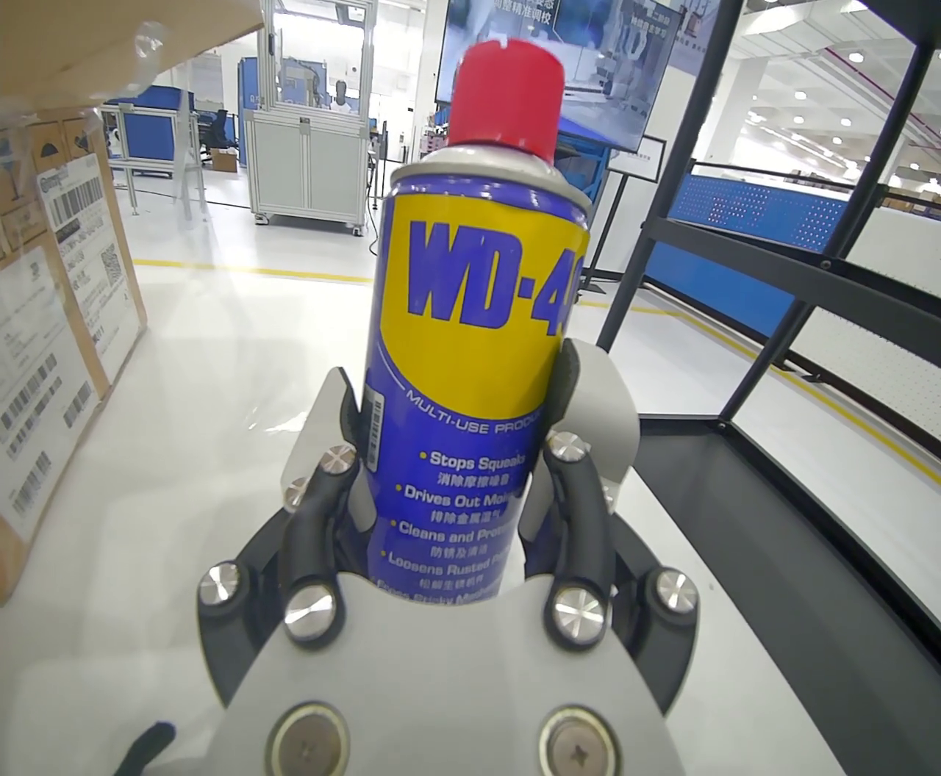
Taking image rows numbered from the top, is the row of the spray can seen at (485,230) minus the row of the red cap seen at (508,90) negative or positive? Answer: positive
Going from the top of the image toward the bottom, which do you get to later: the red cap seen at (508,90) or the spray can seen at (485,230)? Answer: the spray can
